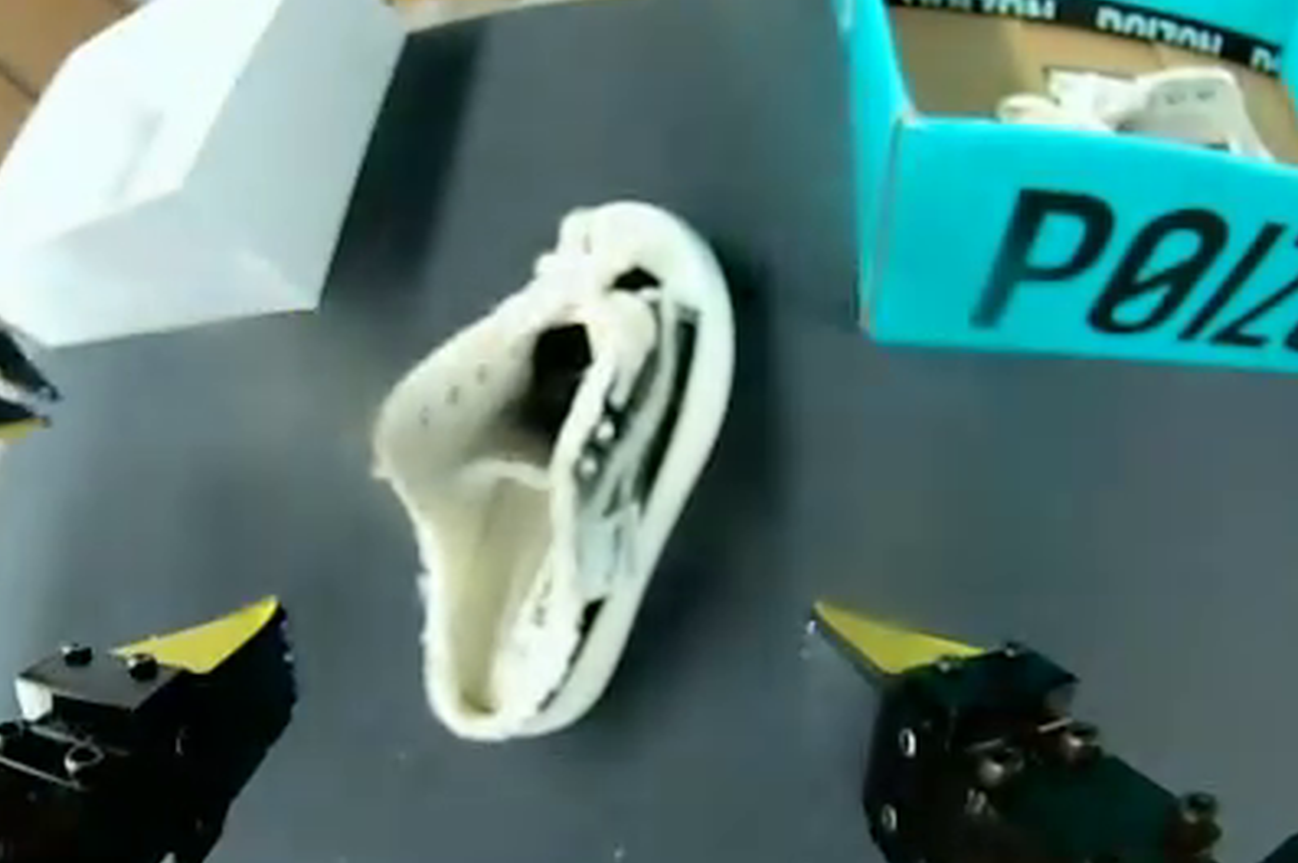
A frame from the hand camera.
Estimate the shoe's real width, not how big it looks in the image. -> I'd estimate 5.4 inches.
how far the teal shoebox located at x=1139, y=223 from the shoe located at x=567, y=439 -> The distance is about 9.2 inches.
